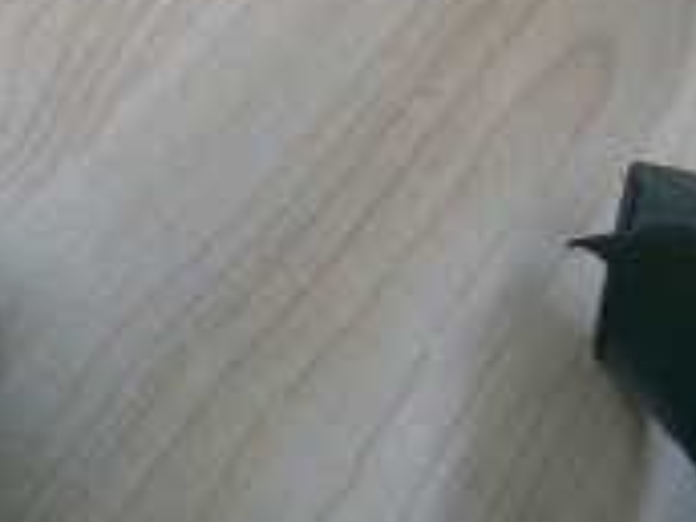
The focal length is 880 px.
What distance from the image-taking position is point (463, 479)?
0.100 metres

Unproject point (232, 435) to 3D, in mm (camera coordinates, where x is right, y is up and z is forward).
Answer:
(-13, -19, 98)

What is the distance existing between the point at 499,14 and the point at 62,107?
0.062m

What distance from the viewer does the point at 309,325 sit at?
4.10 inches

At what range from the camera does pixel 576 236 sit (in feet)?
0.376

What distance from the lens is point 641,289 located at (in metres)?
0.090

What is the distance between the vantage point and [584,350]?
0.358ft

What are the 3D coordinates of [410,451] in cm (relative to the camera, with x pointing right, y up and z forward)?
(0.6, -2.1, 10.0)

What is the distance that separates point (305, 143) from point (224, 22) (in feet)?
0.071

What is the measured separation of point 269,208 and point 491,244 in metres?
0.028

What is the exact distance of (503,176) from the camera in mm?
116

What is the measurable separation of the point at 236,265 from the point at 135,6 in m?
0.041

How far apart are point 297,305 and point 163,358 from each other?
0.017 meters

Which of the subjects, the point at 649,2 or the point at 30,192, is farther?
the point at 649,2

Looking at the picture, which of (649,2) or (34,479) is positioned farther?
(649,2)

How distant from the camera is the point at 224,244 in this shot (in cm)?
10.6

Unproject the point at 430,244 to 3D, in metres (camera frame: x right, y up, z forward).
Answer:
(0.010, 0.002, 0.111)

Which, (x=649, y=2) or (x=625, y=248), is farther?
(x=649, y=2)

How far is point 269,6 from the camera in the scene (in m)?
0.121

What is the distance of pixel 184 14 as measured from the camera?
0.118 metres

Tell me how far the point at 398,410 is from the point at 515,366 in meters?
0.015
